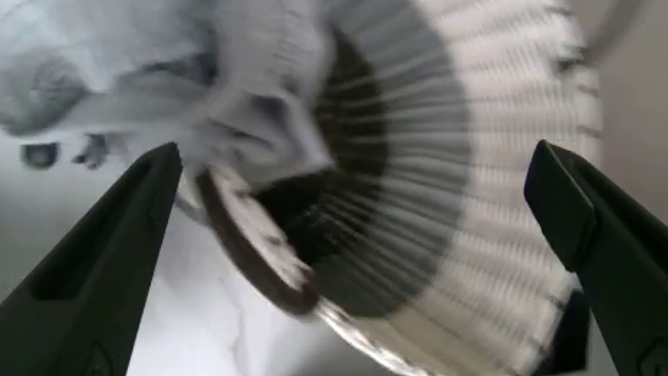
is point (479,17) closer than 80 cm to the camera
=> Yep.
is point (417,283) closer than 24 cm to the camera
=> Nope.
is point (390,352) closer than 29 cm to the camera
=> Nope.
is point (181,266) closer than 50 cm to the camera
=> Nope.
is point (171,73) closer than 50 cm to the camera
=> Yep.
is point (375,139) closer than 40 cm to the camera
=> Nope.
What's the z-distance of point (76,69) from the camera, in centimetres? A rough figure will do.
=> 24 cm.
